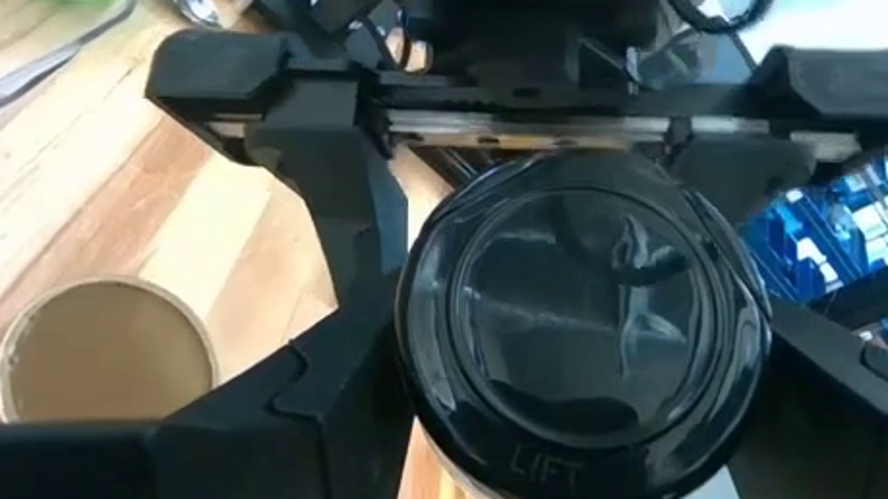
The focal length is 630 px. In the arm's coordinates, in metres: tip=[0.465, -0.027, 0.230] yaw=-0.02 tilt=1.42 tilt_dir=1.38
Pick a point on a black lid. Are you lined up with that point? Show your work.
Black lid: pixel (589, 333)
Going straight down, the gripper lands: below the picture
Offset right in the picture ≈ -0.015 m
Offset up in the picture ≈ -0.029 m (measured in the arm's xy plane; from this camera angle, the point appears above the landing spot)
Picture right, in the arm's axes = (cos(yaw), sin(yaw)) = (cos(-0.02), sin(-0.02)) = (1.000, -0.020)
Picture up, in the arm's axes = (-sin(yaw), cos(yaw)) = (0.020, 1.000)
Move = offset right × picture right + offset up × picture up = -0.015 × (1.000, -0.020) + (-0.029) × (0.020, 1.000) = (-0.016, -0.029) m
New position = tip + move = (0.465, -0.027) + (-0.016, -0.029) = (0.449, -0.056) m
Length of the move = √((-0.016)² + (-0.029)²) = 0.033 m
Lined up (within 0.02 m)? 0.033 ≥ 0.02, so no
